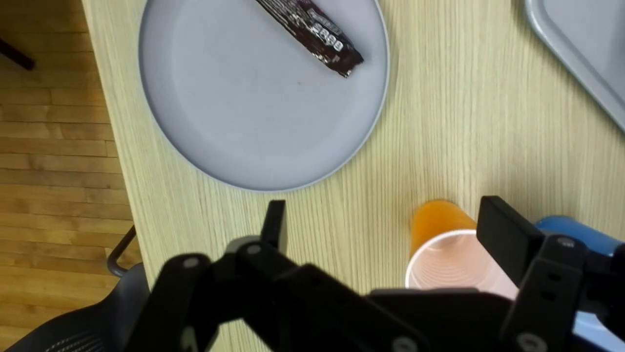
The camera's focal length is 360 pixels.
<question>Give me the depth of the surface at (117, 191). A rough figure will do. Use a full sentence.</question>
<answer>From the lens, the surface at (117, 191) is about 144 centimetres away.</answer>
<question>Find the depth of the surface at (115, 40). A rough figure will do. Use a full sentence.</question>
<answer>Along the camera's viewing axis, the surface at (115, 40) is 40 centimetres out.</answer>
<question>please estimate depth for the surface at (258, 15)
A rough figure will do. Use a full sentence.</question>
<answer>The image puts the surface at (258, 15) at a depth of 37 centimetres.</answer>
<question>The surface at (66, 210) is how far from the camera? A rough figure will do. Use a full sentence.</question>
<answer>From the lens, the surface at (66, 210) is about 149 centimetres away.</answer>
